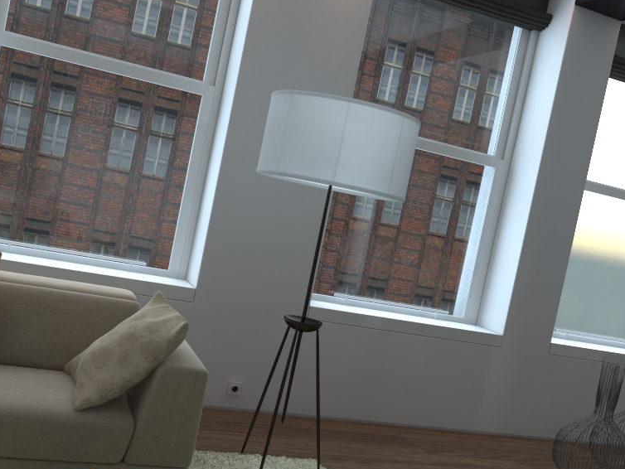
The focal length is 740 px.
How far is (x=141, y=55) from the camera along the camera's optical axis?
4278 millimetres

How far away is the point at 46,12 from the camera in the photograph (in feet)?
13.4

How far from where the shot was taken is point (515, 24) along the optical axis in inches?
197

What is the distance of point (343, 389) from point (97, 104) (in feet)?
7.31

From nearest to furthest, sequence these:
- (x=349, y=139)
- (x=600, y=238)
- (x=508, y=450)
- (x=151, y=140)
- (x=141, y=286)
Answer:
(x=349, y=139), (x=141, y=286), (x=151, y=140), (x=508, y=450), (x=600, y=238)

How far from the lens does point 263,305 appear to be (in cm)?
429

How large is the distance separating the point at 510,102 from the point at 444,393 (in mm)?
2055

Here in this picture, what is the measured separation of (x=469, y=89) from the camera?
503cm

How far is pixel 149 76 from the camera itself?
4260 mm

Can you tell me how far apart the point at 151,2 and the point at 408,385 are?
2.80 metres

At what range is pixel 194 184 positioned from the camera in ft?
14.5

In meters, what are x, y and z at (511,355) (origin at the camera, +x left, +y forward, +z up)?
(-1.33, 4.92, -0.81)

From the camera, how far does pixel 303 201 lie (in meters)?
4.31

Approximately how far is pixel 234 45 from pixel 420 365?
2295mm

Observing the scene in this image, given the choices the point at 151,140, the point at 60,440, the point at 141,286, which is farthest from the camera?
the point at 151,140

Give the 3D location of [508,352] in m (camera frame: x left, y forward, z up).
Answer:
(-1.31, 4.91, -0.79)

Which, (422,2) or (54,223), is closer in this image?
(54,223)

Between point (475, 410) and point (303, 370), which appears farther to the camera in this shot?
point (475, 410)

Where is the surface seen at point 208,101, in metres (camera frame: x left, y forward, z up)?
(0.62, 4.39, 0.79)

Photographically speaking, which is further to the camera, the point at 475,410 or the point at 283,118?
the point at 475,410

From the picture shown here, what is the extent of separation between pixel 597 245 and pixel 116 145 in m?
3.53

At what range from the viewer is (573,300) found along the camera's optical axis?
5457mm

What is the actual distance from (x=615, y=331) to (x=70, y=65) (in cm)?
432
